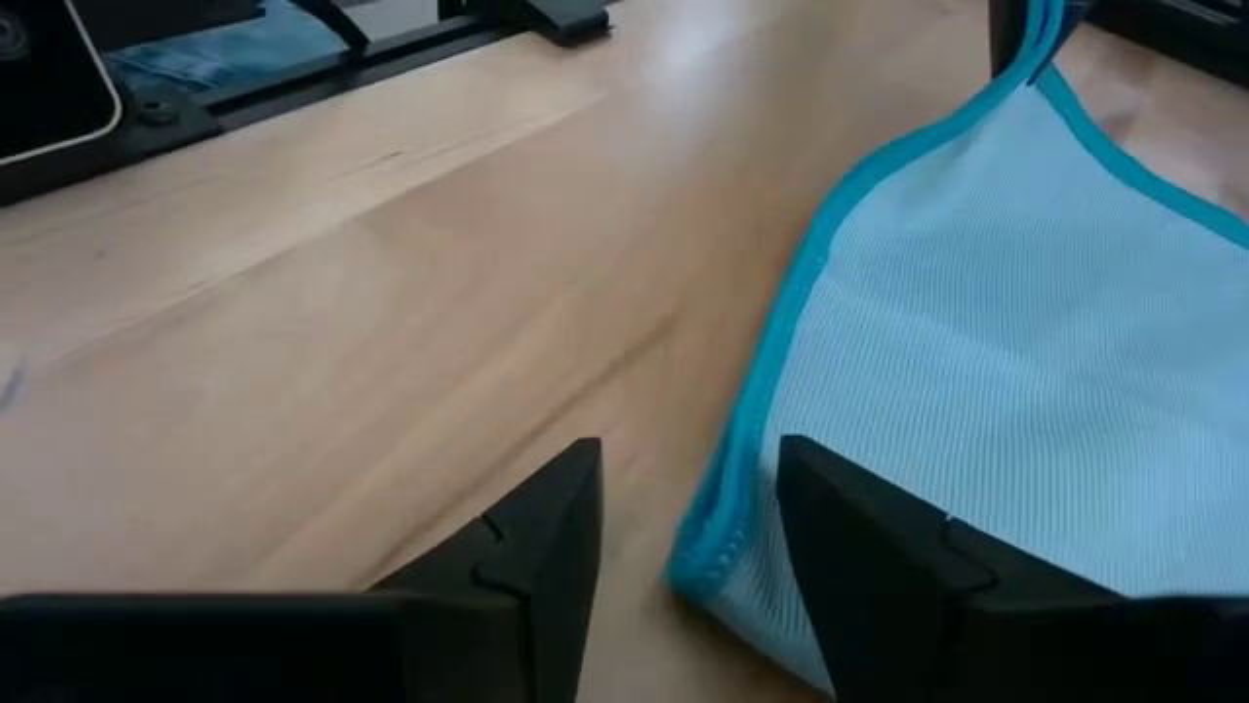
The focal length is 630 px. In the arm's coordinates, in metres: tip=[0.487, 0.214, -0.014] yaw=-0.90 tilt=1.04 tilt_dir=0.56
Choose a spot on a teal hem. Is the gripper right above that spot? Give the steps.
Teal hem: at (717, 524)
Spot straight below the gripper: (660, 512)
Offset right in the picture ≈ 0.008 m
Offset up in the picture ≈ -0.006 m
Picture right, in the arm's axes = (cos(yaw), sin(yaw)) = (cos(-0.90), sin(-0.90)) = (0.622, -0.783)
Picture up, in the arm's axes = (-sin(yaw), cos(yaw)) = (0.783, 0.622)
Move = offset right · picture right + offset up · picture up = 0.008 · (0.622, -0.783) + (-0.006) · (0.783, 0.622) = (0.000, -0.010) m
Goal = tip + move = (0.487, 0.214) + (0.000, -0.010) = (0.487, 0.204) m
Length of the move = √(0.000² + (-0.010)²) = 0.010 m
Lined up (within 0.02 m)? 0.010 < 0.02, so yes
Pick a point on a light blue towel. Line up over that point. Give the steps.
Light blue towel: at (1004, 348)
Spot straight below the gripper: (660, 512)
Offset right in the picture ≈ 0.085 m
Offset up in the picture ≈ 0.045 m
Picture right, in the arm's axes = (cos(yaw), sin(yaw)) = (cos(-0.90), sin(-0.90)) = (0.622, -0.783)
Picture up, in the arm's axes = (-sin(yaw), cos(yaw)) = (0.783, 0.622)
Move = offset right · picture right + offset up · picture up = 0.085 · (0.622, -0.783) + 0.045 · (0.783, 0.622) = (0.088, -0.039) m
Goal = tip + move = (0.487, 0.214) + (0.088, -0.039) = (0.575, 0.175) m
Length of the move = √(0.088² + (-0.039)²) = 0.096 m
Lined up to begin with (within 0.02 m)? 0.096 ≥ 0.02, so no
